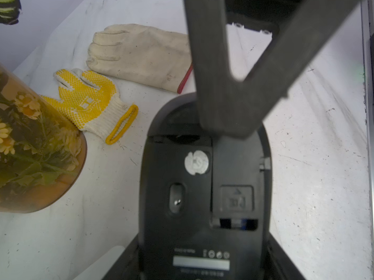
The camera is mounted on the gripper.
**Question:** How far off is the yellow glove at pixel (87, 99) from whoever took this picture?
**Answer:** 35.8 centimeters

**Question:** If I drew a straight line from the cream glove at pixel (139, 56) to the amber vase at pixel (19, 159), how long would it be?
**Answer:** 25.3 centimeters

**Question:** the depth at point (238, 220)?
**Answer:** 7.0 centimeters

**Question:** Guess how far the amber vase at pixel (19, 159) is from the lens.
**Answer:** 22.1 centimeters

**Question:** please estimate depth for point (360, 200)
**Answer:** 20.0 centimeters

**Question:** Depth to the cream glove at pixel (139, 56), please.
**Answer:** 37.3 centimeters

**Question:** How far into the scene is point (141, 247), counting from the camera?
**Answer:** 7.6 centimeters

